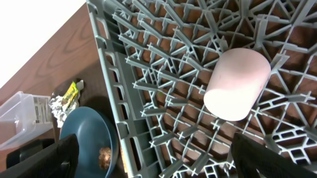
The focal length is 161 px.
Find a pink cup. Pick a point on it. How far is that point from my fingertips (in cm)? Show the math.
Where the fingertips would meet: pixel (156, 147), depth ≈ 9.5 cm
Pink cup: pixel (237, 84), depth ≈ 19.7 cm
Ahead = object depth - fingertip depth = 19.7 - 9.5 = 10.2 cm
Right of the fingertips ≈ 9.9 cm
Down from the fingertips ≈ -4.0 cm
Distance = sqrt(ahead^2 + right^2 + down^2) = sqrt(10.2^2 + 9.9^2 + (-4.0)^2) = 14.8 cm
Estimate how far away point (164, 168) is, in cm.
6.6
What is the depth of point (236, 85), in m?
0.196
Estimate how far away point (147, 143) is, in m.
0.339
